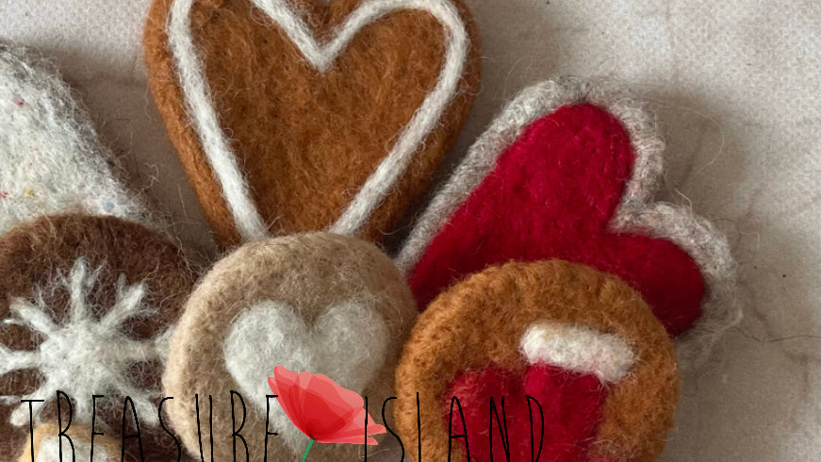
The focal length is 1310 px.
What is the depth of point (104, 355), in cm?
22.7
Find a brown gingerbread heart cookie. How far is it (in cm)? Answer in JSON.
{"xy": [305, 93], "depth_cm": 24.1}
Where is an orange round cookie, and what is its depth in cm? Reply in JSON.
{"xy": [541, 358], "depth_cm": 22.6}
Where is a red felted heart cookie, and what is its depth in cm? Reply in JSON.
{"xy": [574, 210], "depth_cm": 23.7}
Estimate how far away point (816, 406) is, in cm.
24.5
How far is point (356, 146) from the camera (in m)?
0.241
